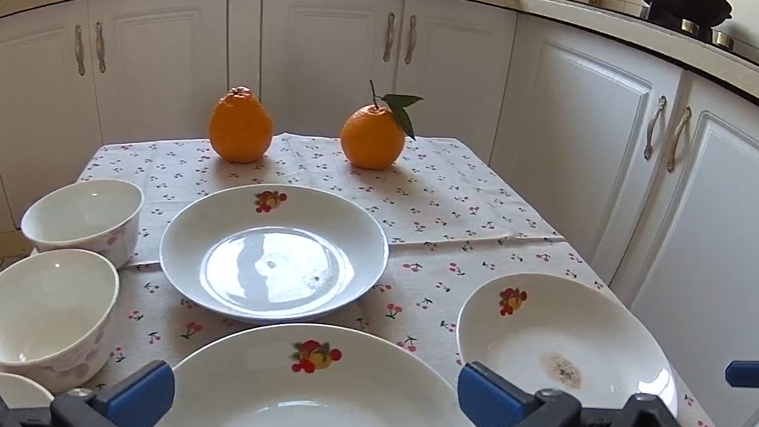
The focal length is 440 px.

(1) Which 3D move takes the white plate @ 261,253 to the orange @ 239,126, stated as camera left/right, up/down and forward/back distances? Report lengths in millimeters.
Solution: Left 45 mm; up 151 mm; forward 119 mm.
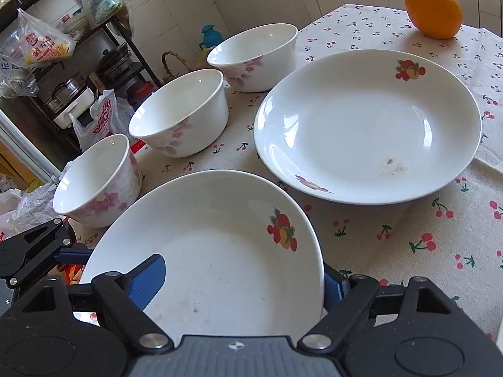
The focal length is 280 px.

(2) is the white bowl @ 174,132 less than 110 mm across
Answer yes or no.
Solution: Yes.
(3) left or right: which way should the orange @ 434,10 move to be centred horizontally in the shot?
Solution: Left.
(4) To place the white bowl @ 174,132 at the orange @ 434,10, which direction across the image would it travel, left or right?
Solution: Right.
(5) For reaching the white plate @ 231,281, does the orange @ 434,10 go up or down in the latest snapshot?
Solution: Down.
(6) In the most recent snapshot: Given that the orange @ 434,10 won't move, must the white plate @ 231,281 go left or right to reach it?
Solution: Right.
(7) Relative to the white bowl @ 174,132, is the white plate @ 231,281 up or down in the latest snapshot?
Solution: Down.
